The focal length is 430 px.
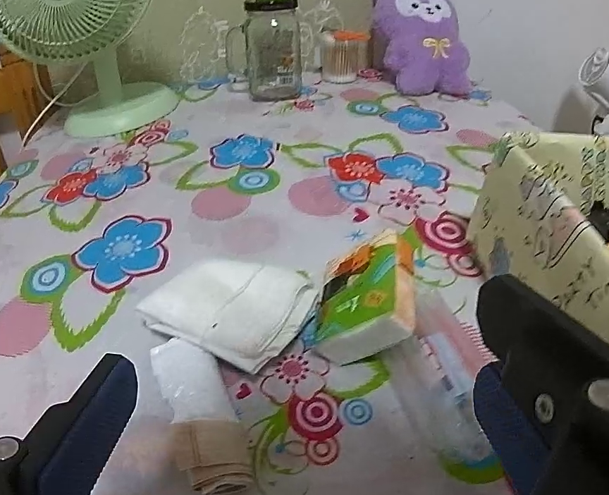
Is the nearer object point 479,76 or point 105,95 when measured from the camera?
point 105,95

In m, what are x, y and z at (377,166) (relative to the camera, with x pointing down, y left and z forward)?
(-0.080, -0.072, 0.421)

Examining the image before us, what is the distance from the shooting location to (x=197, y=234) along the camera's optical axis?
34.0 cm

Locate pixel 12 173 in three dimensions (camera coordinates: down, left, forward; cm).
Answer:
(-9.2, 36.9, 45.3)

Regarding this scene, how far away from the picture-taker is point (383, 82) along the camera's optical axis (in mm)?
641

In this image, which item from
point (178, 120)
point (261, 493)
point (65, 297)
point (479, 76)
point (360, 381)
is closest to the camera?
point (261, 493)

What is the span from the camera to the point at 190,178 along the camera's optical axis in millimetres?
411

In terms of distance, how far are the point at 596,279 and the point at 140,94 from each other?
59.7 cm

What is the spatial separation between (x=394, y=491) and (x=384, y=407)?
4.9cm

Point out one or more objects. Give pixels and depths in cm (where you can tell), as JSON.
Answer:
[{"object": "folded white towel", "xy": [235, 309], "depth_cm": 24.0}, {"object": "swab pot", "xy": [343, 55], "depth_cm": 60.6}, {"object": "yellow patterned box", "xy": [544, 225], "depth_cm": 20.3}, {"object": "green fan", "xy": [72, 5], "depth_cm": 37.2}, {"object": "glass jar mug", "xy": [273, 47]}, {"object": "flowered tablecloth", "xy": [130, 167], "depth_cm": 44.0}]

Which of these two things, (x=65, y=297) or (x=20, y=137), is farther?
(x=20, y=137)

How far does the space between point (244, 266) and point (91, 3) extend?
0.361 metres

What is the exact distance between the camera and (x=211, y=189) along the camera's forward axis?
0.394m

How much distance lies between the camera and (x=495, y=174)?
0.256 m

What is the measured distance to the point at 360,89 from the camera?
0.605 metres

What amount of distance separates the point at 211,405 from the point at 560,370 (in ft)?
0.574

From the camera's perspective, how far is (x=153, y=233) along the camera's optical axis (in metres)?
0.344

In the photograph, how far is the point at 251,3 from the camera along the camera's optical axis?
1.626 feet
